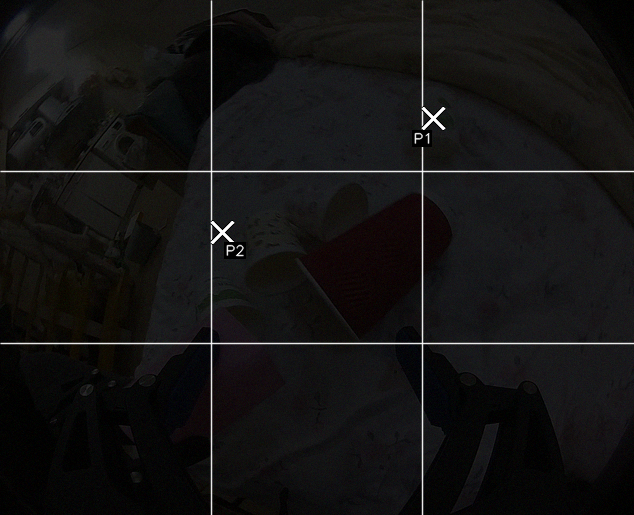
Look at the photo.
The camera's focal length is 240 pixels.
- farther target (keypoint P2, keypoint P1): keypoint P2
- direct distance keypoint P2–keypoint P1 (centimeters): 33.3
